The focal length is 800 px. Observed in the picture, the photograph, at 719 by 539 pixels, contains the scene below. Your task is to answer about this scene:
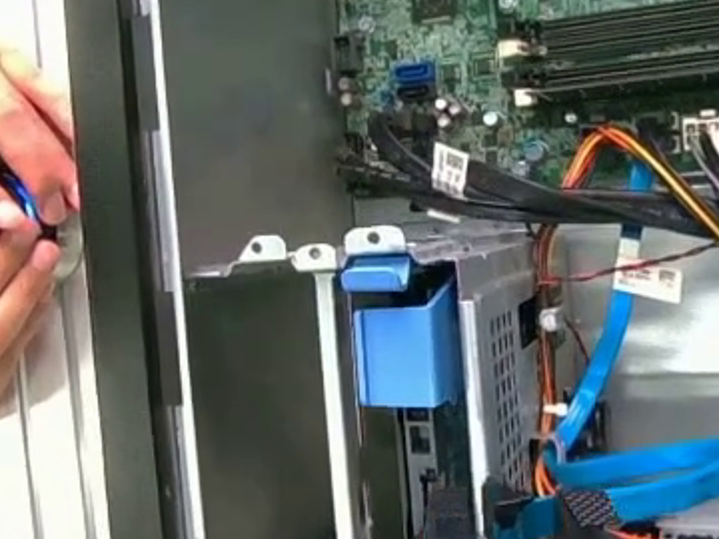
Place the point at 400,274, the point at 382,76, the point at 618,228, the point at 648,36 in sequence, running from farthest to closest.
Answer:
the point at 382,76, the point at 618,228, the point at 648,36, the point at 400,274

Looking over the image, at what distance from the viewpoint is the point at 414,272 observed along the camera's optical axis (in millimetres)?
213

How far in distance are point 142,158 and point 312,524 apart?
0.17 meters

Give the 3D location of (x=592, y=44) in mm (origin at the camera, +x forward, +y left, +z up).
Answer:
(308, -94, 91)

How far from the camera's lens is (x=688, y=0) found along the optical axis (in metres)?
0.29

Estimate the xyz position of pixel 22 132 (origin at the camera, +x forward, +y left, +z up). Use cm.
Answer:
(42.4, 17.1, 7.0)

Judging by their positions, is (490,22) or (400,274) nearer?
(400,274)

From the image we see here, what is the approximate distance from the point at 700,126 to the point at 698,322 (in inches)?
3.54

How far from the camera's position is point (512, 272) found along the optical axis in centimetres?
26.0

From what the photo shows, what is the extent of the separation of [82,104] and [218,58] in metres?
0.05

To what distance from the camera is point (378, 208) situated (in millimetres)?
375

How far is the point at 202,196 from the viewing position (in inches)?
9.66

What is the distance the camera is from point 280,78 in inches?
12.08

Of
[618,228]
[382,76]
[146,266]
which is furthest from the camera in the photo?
[382,76]

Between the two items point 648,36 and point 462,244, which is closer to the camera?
point 462,244

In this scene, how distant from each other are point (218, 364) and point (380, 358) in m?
0.07

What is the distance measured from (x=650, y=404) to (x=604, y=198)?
0.12 meters

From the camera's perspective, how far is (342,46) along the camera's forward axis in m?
0.36

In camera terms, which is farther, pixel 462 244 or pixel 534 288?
pixel 534 288

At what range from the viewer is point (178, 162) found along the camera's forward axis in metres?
0.23

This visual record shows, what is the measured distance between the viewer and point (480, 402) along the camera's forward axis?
216mm

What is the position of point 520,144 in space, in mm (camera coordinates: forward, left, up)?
(332, -69, 53)

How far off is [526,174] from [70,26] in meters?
0.18
